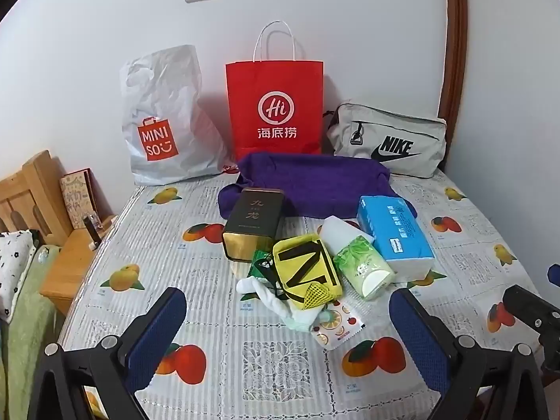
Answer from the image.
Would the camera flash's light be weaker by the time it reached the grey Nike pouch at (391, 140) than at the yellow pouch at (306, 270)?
Yes.
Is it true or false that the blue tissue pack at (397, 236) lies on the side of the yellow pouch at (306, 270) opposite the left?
True.
